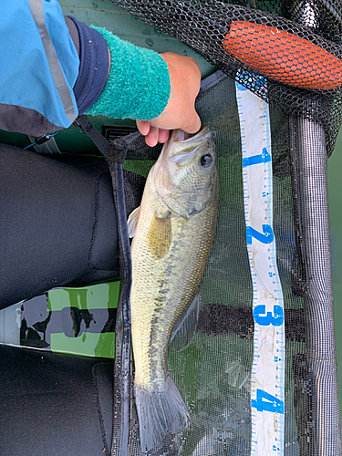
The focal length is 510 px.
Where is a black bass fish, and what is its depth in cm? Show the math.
Position in the image: (170, 273)
Opposite edges: (148, 448), (183, 133)
Size in pixels = sqrt((183 - 148)^2 + (448 - 133)^2) = 317 px
Physical size ≈ 42.1 cm
Depth = focal length * physical size / size in pixels = 510 * 42.1 / 317 = 67.7 cm
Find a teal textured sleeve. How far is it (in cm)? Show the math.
Position in the image: (132, 82)
Opposite edges: (126, 41), (137, 119)
Size in pixels = sqrt((137 - 126)^2 + (119 - 41)^2) = 79 px
Physical size ≈ 8.2 cm
Depth = focal length * physical size / size in pixels = 510 * 8.2 / 79 = 52.9 cm
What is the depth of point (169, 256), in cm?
67.3
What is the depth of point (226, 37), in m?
0.57
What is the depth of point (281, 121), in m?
0.61
